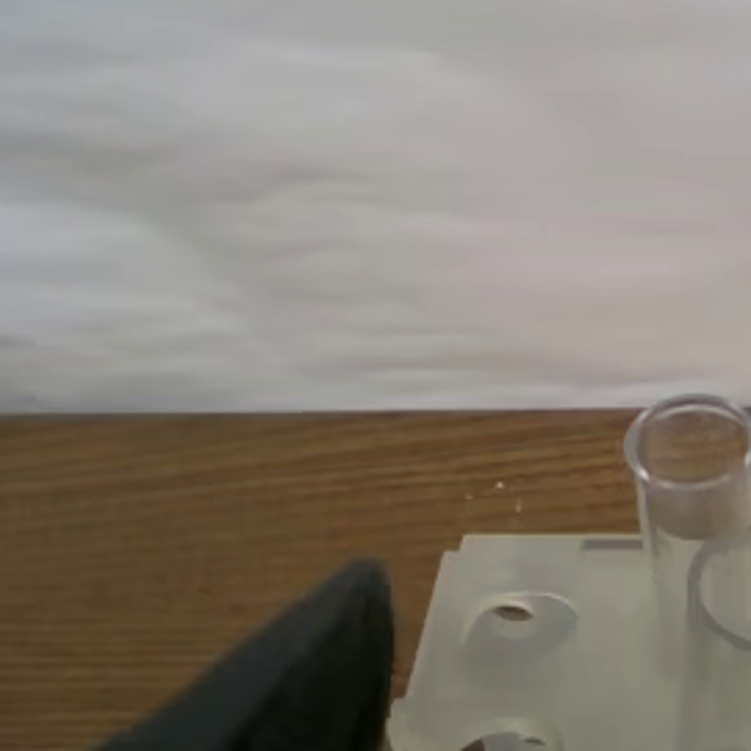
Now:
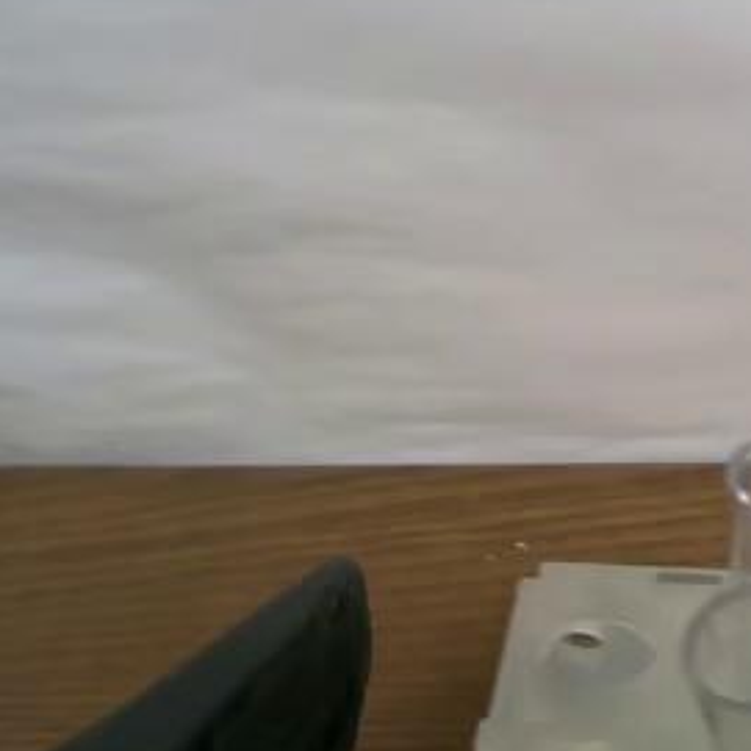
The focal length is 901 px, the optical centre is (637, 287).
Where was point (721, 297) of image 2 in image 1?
[696, 241]
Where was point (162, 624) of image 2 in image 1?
[156, 560]
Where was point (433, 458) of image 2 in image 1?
[420, 404]
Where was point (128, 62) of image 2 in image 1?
[108, 12]
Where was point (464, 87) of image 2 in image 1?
[435, 32]
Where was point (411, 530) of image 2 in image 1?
[397, 472]
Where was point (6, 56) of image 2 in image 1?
out of view
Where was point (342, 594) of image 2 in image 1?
on the gripper
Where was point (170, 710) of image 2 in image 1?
on the gripper
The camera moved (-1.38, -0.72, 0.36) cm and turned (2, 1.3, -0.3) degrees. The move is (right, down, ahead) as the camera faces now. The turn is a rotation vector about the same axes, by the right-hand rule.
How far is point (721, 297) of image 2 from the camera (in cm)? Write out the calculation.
Match in image 1: (696, 241)
Lens distortion: small
Corrected for the turn = (696, 241) rotated by (-2, -1.3, 0.3) degrees = (676, 273)
Parallax in x = 676 − 721 = -45 px
Pixels from centre = 676 − 637 = 39 px
Depth = (focal length × move right − pixels from centre × move ahead) ÷ parallax = (901 × (-1.38) − 39 × 0.36) ÷ (-45) = (-1243.38 − 14.04) ÷ (-45) = -1257.42 ÷ (-45) = 27.9 cm
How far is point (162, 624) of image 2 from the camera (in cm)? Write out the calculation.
Match in image 1: (156, 560)
Lens distortion: small
Corrected for the turn = (156, 560) rotated by (-2, -1.3, 0.3) degrees = (122, 596)
Parallax in x = 122 − 162 = -40 px
Pixels from centre = 122 − 637 = -515 px
Depth = (focal length × move right − pixels from centre × move ahead) ÷ parallax = (901 × (-1.38) − (-515) × 0.36) ÷ (-40) = (-1243.38 − (-185.4)) ÷ (-40) = -1057.98 ÷ (-40) = 26.4 cm
